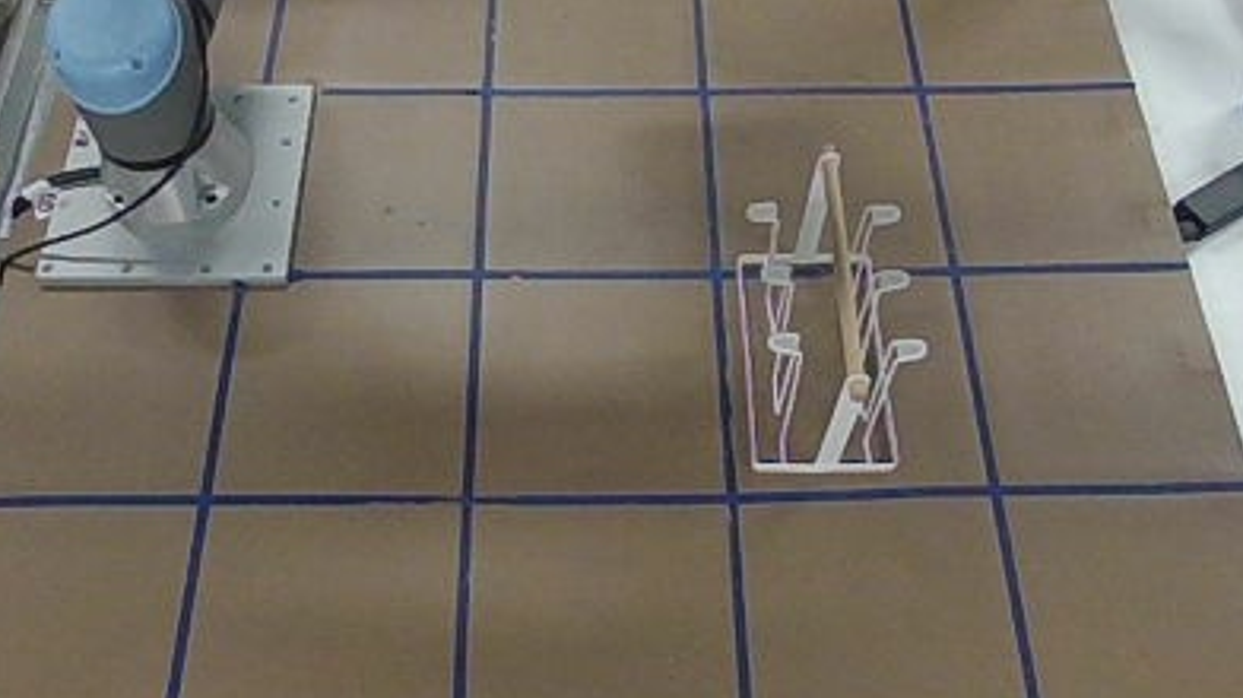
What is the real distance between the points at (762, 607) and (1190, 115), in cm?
82.1
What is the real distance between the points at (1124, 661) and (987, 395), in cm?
26.2
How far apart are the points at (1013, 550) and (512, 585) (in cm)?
44.3
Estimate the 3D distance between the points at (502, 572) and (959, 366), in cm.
47.7
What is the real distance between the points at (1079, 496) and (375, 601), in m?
0.64
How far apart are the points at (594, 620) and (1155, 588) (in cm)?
48.8
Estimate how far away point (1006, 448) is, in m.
1.08
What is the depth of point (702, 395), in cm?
111.2
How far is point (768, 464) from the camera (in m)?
1.07
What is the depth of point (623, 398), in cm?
111.5
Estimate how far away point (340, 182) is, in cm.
124.4
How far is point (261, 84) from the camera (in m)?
1.29
